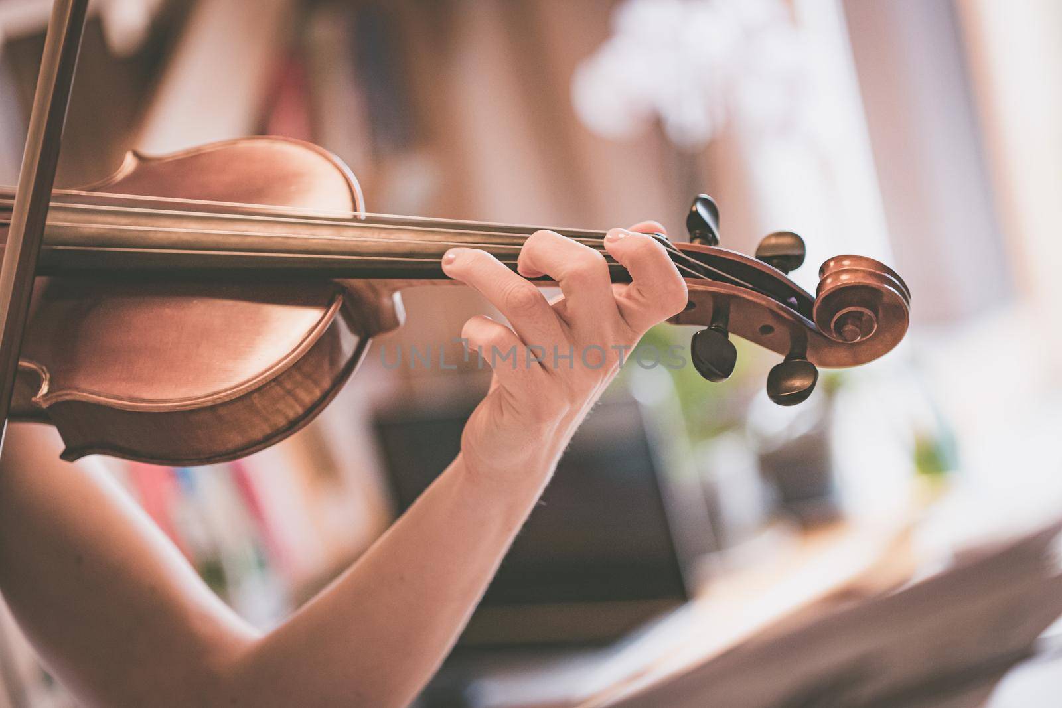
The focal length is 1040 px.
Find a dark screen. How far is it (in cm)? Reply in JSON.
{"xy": [571, 514], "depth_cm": 95.1}
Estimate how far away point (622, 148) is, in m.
1.269
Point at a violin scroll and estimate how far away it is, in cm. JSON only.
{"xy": [784, 307], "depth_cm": 43.2}
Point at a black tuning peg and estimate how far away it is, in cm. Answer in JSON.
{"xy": [714, 348], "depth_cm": 41.1}
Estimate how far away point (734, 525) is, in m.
1.064
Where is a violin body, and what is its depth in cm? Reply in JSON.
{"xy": [200, 326], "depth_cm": 45.8}
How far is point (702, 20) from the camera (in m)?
1.183
